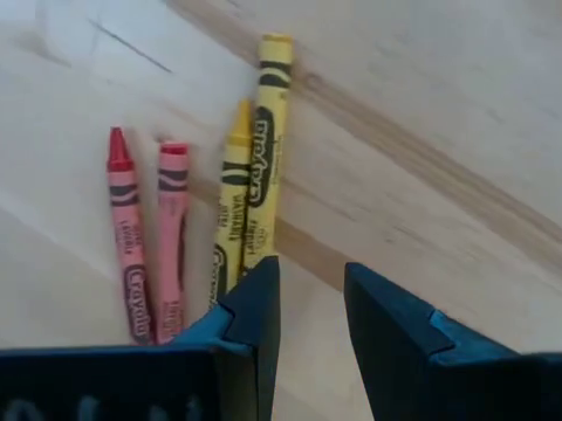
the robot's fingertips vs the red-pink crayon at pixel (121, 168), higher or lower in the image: Lower.
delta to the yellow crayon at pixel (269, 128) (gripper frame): Left by 1.5 centimetres, then up by 3.9 centimetres, then forward by 1.5 centimetres.
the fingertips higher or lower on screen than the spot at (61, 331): Higher.
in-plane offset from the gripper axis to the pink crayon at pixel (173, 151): Left by 4.4 centimetres, then up by 3.2 centimetres.
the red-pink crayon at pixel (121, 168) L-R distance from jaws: Left by 6.2 centimetres.
